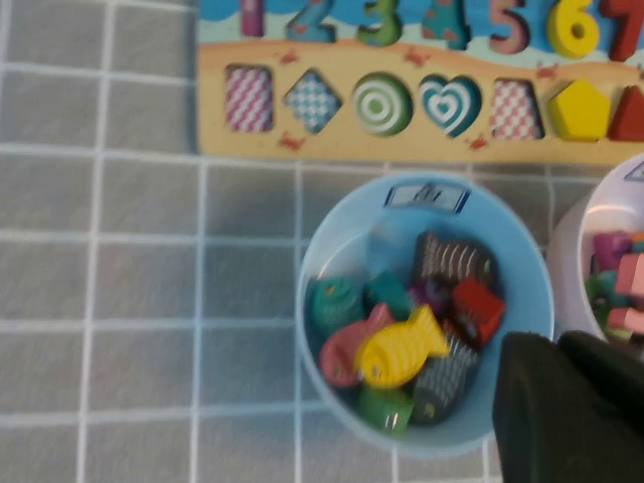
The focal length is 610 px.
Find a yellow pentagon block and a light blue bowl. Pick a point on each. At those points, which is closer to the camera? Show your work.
Yellow pentagon block: at (580, 110), depth ~ 34.4 cm
Light blue bowl: at (365, 236), depth ~ 31.2 cm
Compare the depths: 31.2 < 34.4
Closer: light blue bowl
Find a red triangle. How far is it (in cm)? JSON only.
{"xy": [627, 128], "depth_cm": 35.0}
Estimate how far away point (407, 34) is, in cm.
33.5
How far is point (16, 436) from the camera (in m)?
0.28
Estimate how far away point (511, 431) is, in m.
0.08
